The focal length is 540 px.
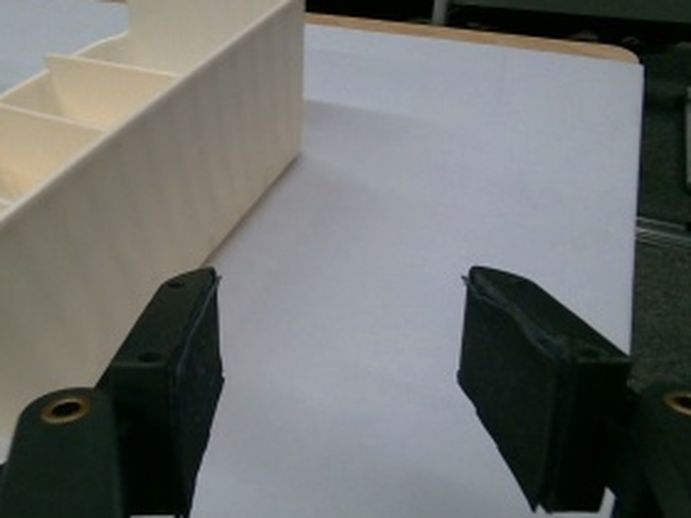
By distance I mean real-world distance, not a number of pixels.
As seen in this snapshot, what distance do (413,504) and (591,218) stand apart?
6.78 inches

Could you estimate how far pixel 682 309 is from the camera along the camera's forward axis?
3.837ft

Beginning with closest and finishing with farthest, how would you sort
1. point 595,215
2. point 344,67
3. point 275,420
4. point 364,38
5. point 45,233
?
point 45,233
point 275,420
point 595,215
point 344,67
point 364,38

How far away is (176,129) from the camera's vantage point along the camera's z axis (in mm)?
182

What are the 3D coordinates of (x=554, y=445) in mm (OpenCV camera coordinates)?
(28, 25, 74)

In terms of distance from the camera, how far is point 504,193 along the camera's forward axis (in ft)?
0.945

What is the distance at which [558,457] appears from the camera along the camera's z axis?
74mm

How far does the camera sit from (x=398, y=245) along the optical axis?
0.260 m

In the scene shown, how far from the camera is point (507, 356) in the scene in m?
0.085

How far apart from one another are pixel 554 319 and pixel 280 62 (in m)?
0.195

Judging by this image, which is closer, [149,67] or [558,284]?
[558,284]

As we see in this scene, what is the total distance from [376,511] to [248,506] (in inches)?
1.63

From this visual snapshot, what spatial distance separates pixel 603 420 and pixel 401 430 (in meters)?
0.126

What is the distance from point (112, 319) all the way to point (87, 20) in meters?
0.414

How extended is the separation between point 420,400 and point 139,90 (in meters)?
0.200

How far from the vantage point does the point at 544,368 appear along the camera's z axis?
75mm

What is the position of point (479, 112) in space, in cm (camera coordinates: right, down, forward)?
(8.3, -9.2, 34.8)

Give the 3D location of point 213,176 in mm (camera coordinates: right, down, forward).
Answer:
(-55, -34, 217)

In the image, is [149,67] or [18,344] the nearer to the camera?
[18,344]

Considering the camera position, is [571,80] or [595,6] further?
[595,6]

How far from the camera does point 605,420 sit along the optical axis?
0.238 ft

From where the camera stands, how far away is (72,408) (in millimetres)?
64

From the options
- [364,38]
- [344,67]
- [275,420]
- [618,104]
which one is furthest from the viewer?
[364,38]
